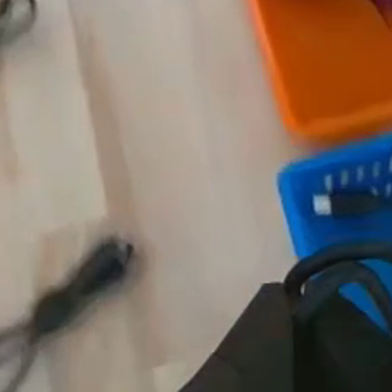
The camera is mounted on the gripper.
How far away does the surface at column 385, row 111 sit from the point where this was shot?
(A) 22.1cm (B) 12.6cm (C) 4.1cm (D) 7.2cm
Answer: (A) 22.1cm
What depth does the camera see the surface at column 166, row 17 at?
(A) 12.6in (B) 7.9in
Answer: (A) 12.6in
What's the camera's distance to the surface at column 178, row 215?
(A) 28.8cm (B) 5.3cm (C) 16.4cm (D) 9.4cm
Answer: (A) 28.8cm
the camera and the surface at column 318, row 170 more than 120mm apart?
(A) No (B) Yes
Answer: (B) Yes
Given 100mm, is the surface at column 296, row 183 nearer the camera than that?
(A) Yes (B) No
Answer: (B) No
